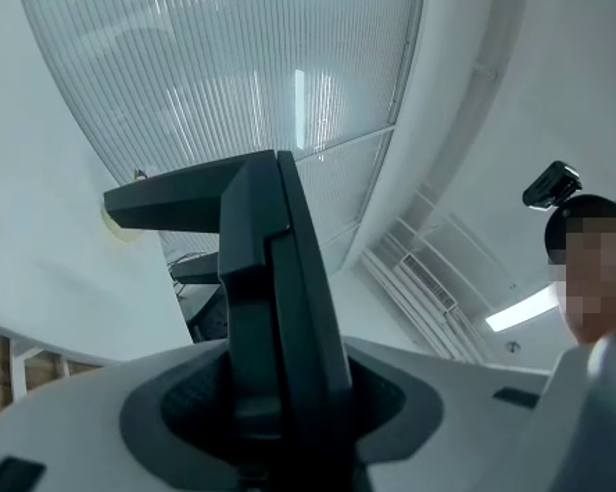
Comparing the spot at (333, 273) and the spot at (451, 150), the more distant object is the spot at (333, 273).
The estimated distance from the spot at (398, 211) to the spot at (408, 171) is 0.87 metres.
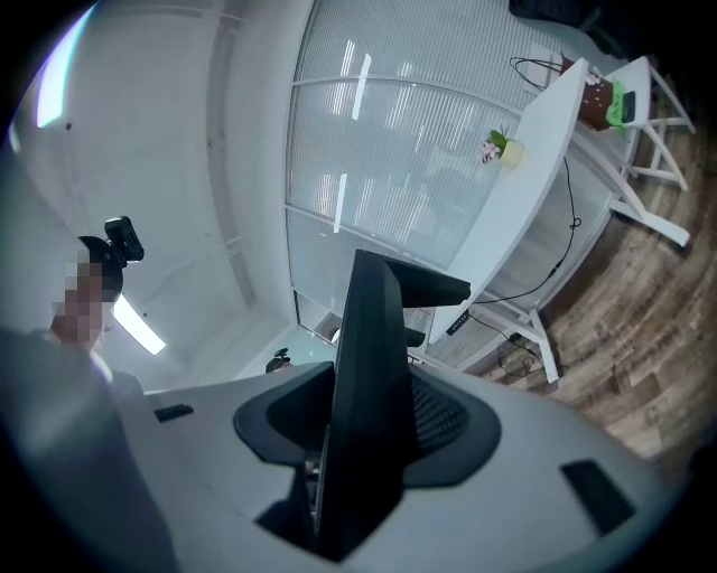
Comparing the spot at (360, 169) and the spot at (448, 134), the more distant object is the spot at (360, 169).
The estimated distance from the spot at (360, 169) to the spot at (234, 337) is 3.11 metres.
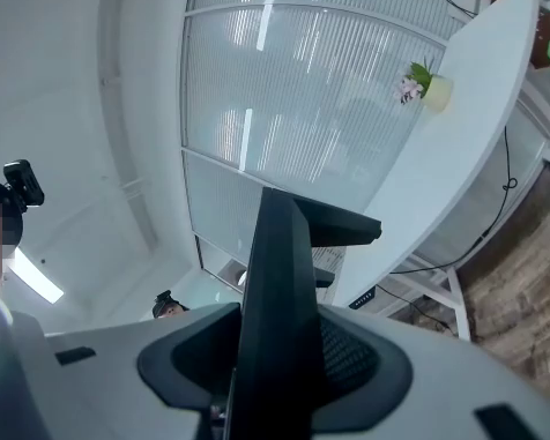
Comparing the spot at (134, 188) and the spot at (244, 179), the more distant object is the spot at (134, 188).
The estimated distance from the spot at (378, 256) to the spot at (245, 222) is 1.15 metres.
